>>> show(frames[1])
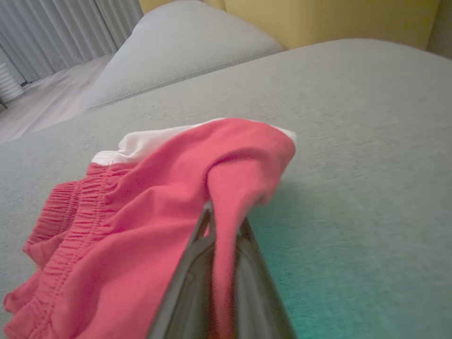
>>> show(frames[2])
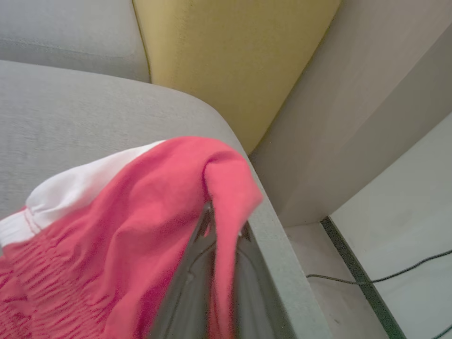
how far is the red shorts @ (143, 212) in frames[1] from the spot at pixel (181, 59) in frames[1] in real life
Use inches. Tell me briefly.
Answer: Just about 22.3 inches.
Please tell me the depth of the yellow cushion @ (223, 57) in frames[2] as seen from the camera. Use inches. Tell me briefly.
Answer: It's roughly 17.3 inches from the lens.
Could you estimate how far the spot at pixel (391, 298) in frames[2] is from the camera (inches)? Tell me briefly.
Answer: The camera is 25.3 inches from the spot at pixel (391, 298) in frames[2].
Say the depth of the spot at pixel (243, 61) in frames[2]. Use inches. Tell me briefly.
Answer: About 18.0 inches from the camera.
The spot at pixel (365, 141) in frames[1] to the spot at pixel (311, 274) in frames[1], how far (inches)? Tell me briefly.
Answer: The distance is about 4.8 inches.
